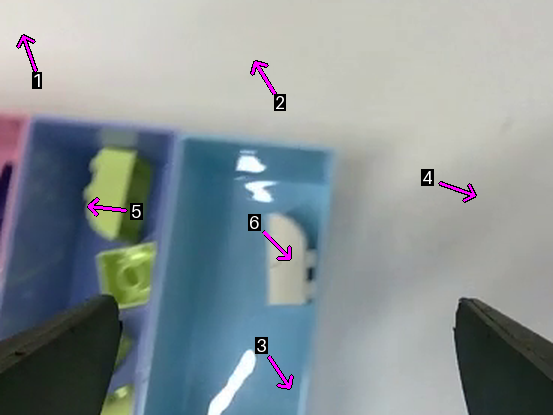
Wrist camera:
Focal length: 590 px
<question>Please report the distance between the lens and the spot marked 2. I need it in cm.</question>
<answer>36.2</answer>
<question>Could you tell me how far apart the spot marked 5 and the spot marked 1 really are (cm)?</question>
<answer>13.7</answer>
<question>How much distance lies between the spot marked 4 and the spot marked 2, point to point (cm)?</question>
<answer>15.2</answer>
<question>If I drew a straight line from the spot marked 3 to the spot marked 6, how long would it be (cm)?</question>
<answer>7.5</answer>
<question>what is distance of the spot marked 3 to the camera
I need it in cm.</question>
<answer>32.0</answer>
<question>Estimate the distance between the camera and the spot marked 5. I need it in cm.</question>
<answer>31.8</answer>
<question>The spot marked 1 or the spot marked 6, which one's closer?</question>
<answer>spot marked 6</answer>
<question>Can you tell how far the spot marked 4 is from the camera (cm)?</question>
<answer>33.3</answer>
